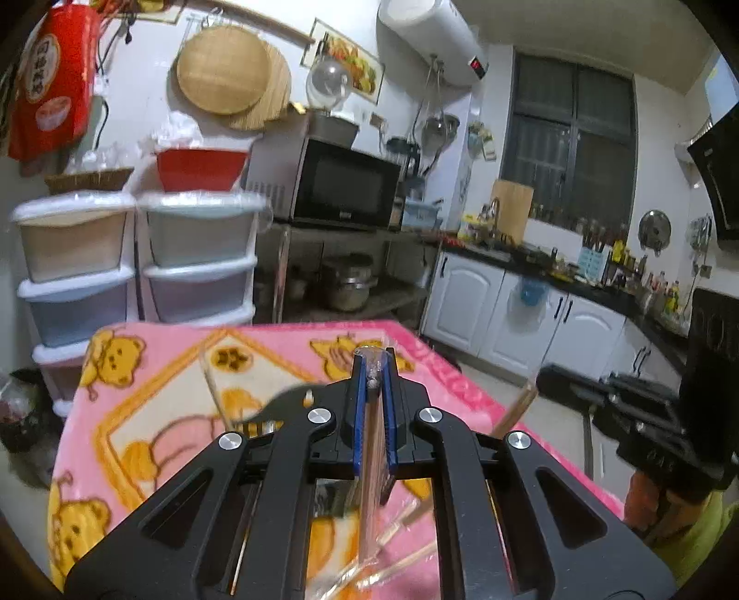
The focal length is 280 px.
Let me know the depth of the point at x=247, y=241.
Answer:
~74 cm
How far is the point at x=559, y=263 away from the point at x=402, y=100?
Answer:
~145 cm
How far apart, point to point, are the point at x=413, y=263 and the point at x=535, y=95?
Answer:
~191 cm
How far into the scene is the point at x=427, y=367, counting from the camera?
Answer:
~63 cm
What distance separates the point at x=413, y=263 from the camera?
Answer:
~186 cm
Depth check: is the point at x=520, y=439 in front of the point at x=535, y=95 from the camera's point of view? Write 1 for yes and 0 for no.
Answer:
1
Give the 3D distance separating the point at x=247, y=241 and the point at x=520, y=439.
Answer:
~80 cm
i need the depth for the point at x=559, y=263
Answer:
~153 cm
